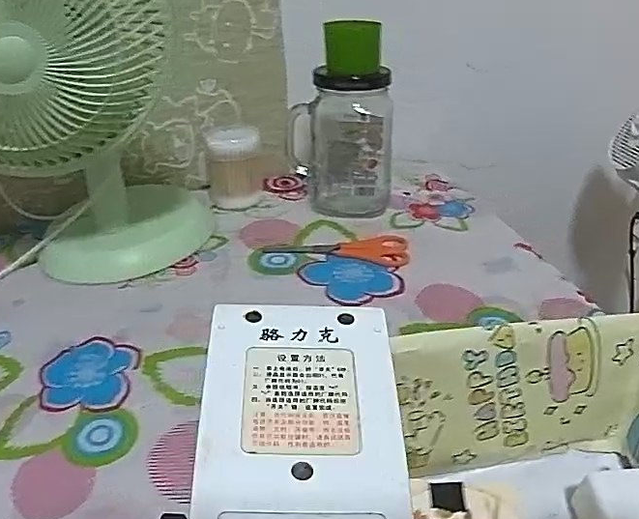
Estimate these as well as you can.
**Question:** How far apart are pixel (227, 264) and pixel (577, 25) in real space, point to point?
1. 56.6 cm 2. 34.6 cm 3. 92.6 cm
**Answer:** 1

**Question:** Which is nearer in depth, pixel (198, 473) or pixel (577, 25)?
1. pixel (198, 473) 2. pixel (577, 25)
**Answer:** 1

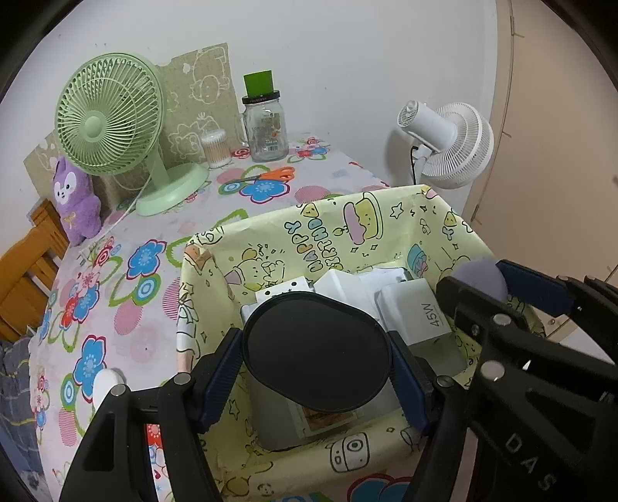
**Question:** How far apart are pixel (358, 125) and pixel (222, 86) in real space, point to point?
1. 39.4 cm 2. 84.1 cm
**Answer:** 1

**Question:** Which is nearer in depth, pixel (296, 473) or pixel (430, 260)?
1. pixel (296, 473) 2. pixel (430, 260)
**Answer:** 1

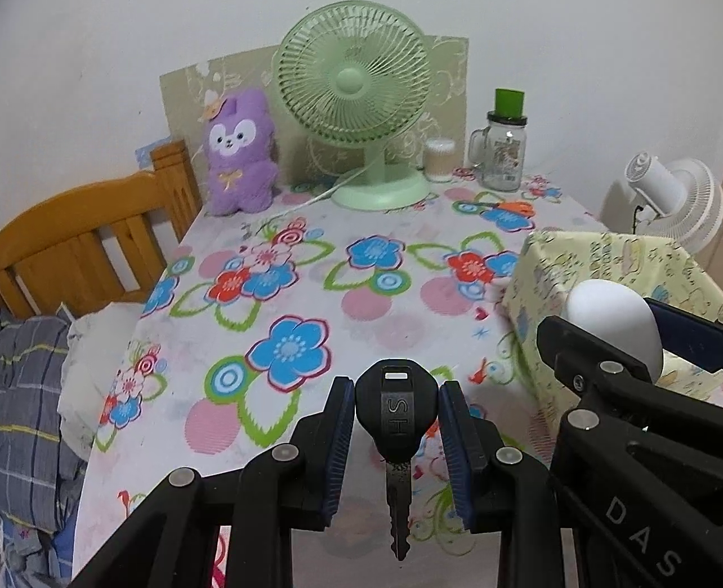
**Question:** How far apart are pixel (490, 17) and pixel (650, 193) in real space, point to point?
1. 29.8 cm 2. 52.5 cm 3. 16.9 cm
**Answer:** 2

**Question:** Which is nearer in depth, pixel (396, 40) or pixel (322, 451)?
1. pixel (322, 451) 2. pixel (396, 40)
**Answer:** 1

